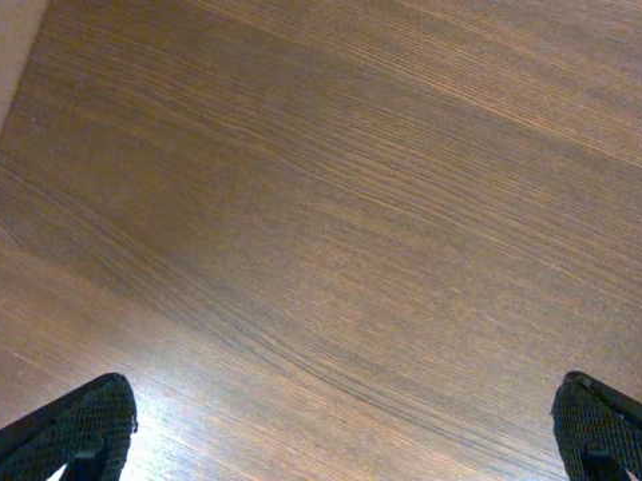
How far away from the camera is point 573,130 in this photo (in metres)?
0.338

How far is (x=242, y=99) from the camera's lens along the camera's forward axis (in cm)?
39.5

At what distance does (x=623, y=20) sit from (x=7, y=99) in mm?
563

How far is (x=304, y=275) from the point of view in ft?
1.249

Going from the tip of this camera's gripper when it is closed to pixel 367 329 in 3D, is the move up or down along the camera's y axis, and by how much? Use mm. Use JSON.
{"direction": "down", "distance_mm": 42}

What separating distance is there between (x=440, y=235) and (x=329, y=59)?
18.1 cm

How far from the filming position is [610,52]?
1.094ft

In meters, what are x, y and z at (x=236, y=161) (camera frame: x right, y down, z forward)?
(-0.075, -0.071, 0.395)

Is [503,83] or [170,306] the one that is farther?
[170,306]

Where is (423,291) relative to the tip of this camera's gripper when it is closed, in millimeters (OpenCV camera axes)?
(81, 9, 265)

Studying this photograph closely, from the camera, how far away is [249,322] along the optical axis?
39.0 cm

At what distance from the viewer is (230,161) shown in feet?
1.298

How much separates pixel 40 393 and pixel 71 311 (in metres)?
0.086

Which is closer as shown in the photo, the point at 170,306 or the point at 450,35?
the point at 450,35

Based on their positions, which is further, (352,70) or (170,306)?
(170,306)

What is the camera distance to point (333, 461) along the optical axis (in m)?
0.373

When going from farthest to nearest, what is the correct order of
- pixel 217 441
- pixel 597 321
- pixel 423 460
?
pixel 217 441 > pixel 423 460 > pixel 597 321

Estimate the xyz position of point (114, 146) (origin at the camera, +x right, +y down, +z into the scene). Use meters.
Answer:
(-0.193, -0.088, 0.419)

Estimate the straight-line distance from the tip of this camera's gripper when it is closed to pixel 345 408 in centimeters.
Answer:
29.8

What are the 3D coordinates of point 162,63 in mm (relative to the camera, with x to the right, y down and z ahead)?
(-146, -164, 411)

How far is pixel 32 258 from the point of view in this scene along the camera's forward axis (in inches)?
17.11

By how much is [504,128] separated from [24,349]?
488mm

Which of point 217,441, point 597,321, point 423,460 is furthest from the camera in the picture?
point 217,441

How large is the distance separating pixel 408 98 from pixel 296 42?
0.112 m

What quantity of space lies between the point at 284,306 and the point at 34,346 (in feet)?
0.829

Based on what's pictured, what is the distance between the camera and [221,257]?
39.6cm

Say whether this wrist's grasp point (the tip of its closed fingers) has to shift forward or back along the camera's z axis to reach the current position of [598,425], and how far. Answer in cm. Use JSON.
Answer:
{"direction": "back", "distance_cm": 1.9}
